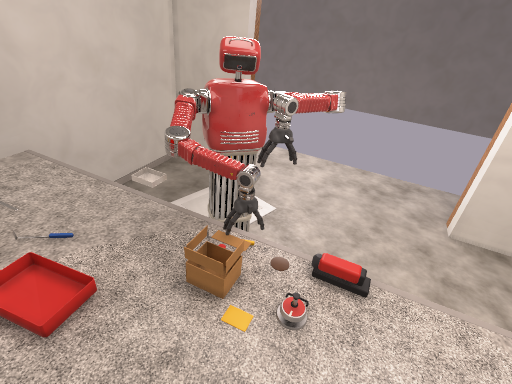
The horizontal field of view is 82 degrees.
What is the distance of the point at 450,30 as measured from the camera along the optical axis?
19.032 ft

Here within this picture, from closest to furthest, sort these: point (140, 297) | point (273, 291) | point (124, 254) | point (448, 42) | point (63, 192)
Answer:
point (140, 297) → point (273, 291) → point (124, 254) → point (63, 192) → point (448, 42)

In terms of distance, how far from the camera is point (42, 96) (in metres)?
2.308

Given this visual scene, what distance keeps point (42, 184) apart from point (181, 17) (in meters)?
2.564

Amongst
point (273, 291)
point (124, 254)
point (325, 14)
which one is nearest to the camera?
point (273, 291)

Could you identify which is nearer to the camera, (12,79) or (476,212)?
(12,79)

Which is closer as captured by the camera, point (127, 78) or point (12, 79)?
point (12, 79)

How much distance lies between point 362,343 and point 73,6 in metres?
2.981

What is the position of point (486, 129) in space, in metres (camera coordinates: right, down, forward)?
(4.913, -1.332, 6.256)

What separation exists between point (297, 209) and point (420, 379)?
239.8 cm

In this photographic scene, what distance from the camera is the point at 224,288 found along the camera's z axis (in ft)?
3.365

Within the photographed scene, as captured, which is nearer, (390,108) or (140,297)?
(140,297)

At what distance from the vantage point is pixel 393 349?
3.110 feet

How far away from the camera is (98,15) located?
8.274ft

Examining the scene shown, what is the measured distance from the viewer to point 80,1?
2355 millimetres

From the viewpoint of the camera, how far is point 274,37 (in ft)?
23.793

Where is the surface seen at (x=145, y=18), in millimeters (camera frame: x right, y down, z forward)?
(-1118, -1756, 2970)

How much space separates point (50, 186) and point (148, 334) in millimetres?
1090

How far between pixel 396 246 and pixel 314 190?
1152mm

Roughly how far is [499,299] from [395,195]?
158.6 centimetres

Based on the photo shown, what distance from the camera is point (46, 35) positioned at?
86.87 inches

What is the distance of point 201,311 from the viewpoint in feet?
3.276

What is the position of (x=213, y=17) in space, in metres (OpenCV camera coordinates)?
(-0.449, -1.846, 3.104)
